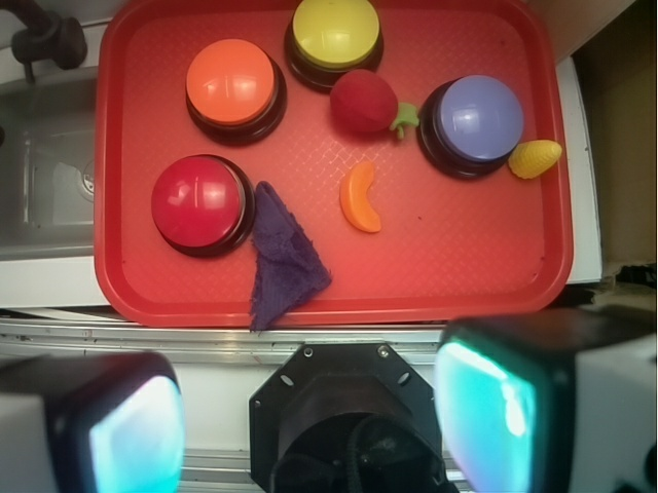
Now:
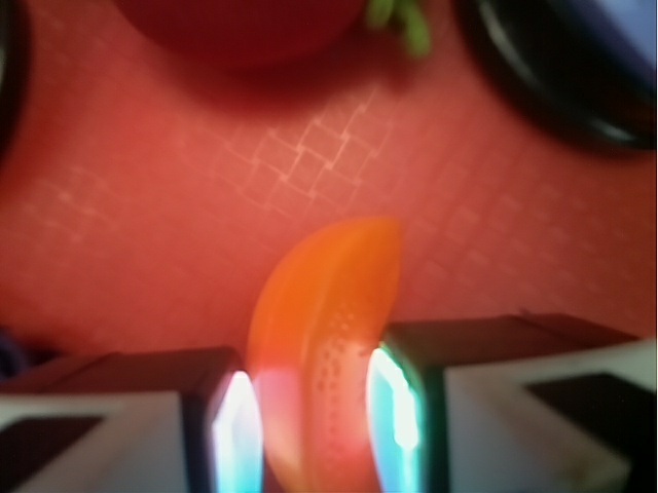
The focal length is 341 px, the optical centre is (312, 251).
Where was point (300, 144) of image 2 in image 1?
[364, 153]
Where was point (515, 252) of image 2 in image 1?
[418, 199]
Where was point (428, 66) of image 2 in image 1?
[404, 140]
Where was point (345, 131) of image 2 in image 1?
[377, 153]
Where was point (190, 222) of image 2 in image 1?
[327, 167]
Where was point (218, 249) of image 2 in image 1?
[333, 177]
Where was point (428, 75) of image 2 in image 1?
[404, 143]
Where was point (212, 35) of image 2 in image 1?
[354, 124]
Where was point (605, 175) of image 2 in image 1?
[452, 183]
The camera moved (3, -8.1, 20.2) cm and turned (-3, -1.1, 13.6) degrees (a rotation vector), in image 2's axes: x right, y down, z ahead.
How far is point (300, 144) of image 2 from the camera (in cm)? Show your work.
Match in image 1: (364, 153)
Lens distortion: small
Without the rotation = (364, 153) rotated by (3, 1.1, -13.6) degrees = (344, 123)
Disparity in x = 344 − 300 = 44 px
Pixels from centre = 344 − 312 = 32 px
Depth = (focal length × move right − pixels from centre × move ahead) / disparity = (341 × 3 − 32 × 20.2) / 44 = (1023 − 646.4) / 44 = 376.6 / 44 = 8.6 cm
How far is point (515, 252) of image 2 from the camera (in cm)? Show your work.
Match in image 1: (418, 199)
Lens distortion: small
Without the rotation = (418, 199) rotated by (3, 1.1, -13.6) degrees = (409, 156)
Disparity in x = 409 − 515 = -106 px
Pixels from centre = 409 − 312 = 97 px
Depth = (focal length × move right − pixels from centre × move ahead) / disparity = (341 × 3 − 97 × 20.2) / (-106) = (1023 − 1959.4) / (-106) = -936.4 / (-106) = 8.8 cm
